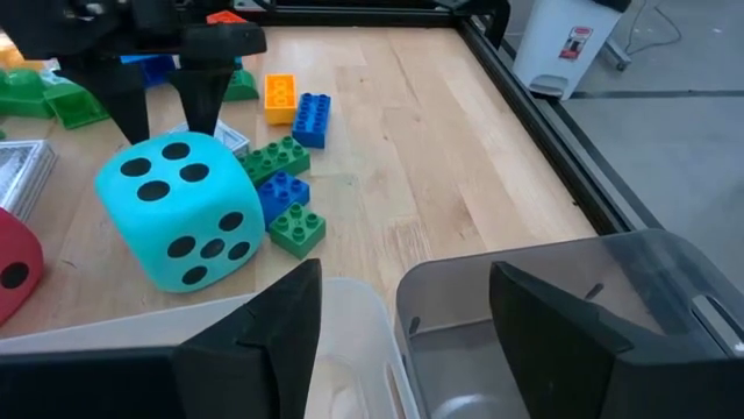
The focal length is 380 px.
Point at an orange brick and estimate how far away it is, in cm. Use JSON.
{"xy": [280, 92], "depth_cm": 39.9}
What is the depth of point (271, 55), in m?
0.482
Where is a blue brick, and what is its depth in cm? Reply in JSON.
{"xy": [310, 118], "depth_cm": 37.5}
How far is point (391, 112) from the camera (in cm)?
42.7
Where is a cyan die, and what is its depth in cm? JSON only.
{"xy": [174, 185], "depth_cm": 21.8}
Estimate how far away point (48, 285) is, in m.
0.259
